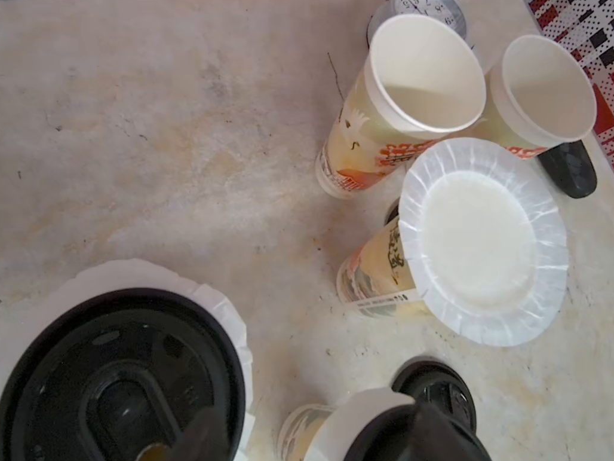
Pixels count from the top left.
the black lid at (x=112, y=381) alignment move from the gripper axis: 8cm left, 4cm down
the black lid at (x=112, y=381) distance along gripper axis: 4cm
